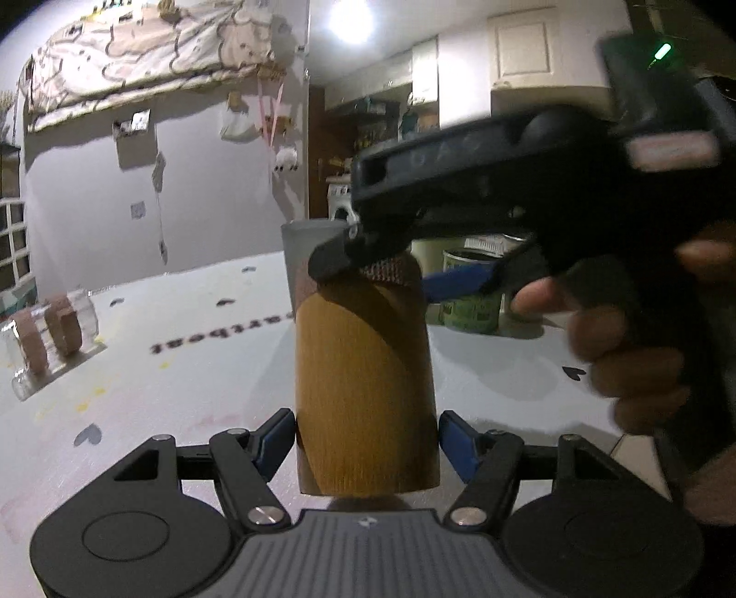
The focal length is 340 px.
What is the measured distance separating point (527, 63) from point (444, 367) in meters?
1.81

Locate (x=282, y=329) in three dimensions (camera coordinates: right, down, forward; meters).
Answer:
(-0.095, -0.007, 0.377)

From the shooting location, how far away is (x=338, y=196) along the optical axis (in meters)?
3.05

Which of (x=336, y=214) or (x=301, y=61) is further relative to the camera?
(x=336, y=214)

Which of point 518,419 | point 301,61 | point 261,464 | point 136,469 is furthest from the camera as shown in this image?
point 301,61

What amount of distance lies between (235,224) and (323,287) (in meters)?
1.22

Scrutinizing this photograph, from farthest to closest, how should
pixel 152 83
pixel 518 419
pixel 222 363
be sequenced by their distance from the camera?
pixel 152 83 > pixel 222 363 > pixel 518 419

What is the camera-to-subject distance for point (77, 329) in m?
0.29

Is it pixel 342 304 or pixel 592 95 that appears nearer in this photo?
pixel 342 304

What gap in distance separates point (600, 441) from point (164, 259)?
1314 mm

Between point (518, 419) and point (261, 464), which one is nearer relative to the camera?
point (261, 464)

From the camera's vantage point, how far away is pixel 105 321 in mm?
399

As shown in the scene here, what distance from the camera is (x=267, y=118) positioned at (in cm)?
105.6

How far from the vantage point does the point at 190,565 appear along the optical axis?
4.3cm

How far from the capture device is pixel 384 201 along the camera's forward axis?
0.10 m

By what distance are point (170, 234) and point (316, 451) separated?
1.23 meters

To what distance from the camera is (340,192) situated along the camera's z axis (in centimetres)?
301.0

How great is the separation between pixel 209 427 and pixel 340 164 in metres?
3.45

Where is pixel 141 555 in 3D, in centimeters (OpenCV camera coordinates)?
(-4.0, 3.9, 4.1)

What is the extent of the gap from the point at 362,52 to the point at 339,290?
280.5 centimetres

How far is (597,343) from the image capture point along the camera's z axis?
0.324ft

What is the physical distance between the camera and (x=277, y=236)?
129.4 cm

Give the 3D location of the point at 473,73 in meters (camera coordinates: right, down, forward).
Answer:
(0.612, -1.519, 1.483)
